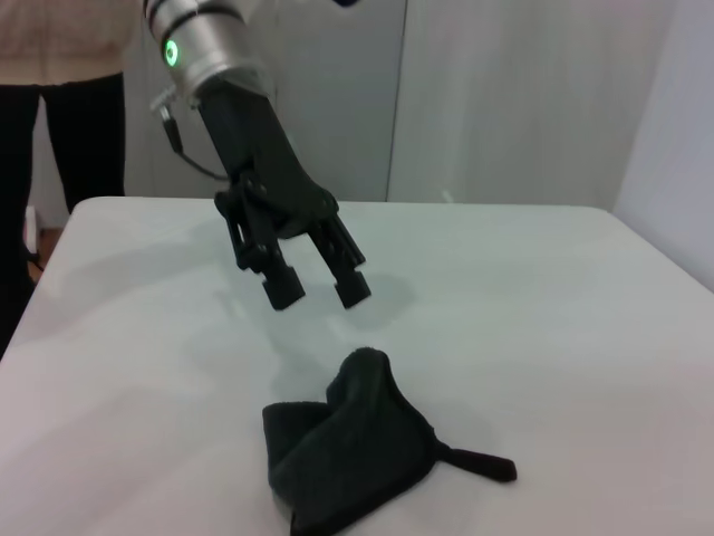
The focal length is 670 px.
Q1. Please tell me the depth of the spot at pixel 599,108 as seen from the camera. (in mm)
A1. about 964 mm

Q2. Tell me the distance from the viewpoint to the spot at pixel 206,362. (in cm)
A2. about 45.2 cm

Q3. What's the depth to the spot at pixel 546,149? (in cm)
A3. about 109.4 cm

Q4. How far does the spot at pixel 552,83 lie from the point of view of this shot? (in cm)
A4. about 107.0 cm

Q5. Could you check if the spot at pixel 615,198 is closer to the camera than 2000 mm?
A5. yes

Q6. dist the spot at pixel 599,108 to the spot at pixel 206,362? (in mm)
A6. about 734 mm

